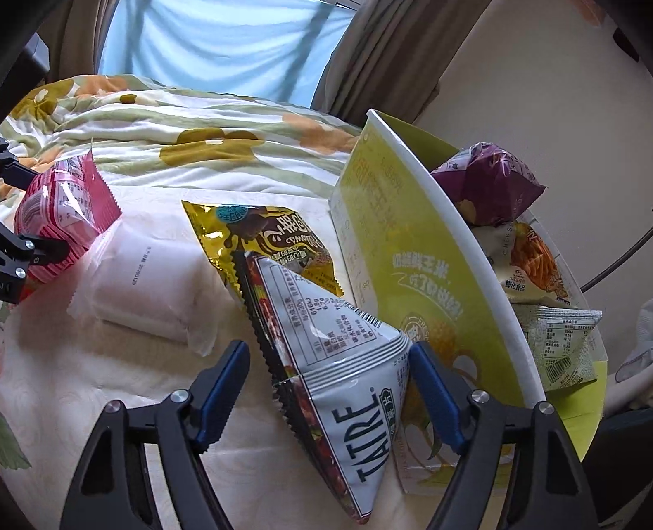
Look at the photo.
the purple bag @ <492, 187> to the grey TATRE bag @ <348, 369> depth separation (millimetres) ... 88
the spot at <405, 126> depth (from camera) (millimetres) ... 223
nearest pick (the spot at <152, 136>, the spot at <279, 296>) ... spot at <279, 296>
